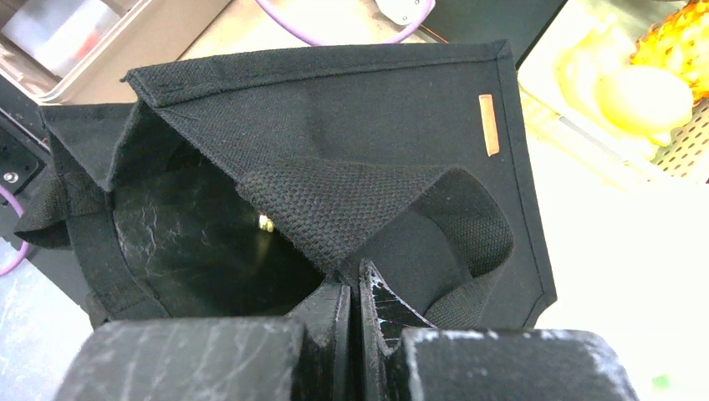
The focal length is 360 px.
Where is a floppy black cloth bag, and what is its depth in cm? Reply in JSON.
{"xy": [321, 137], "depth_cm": 17.3}
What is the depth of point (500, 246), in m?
0.26
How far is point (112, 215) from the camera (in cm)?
29.2
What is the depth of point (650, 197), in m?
0.42
